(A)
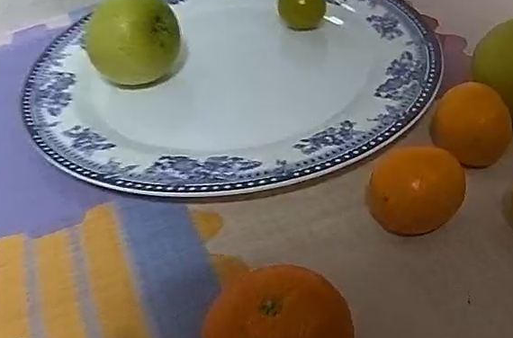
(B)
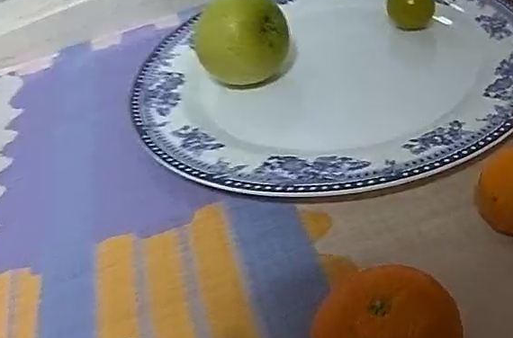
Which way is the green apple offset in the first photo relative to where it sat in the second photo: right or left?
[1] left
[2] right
[1]
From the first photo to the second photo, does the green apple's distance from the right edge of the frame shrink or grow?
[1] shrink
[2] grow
[1]
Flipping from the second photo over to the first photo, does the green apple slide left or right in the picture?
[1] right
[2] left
[2]
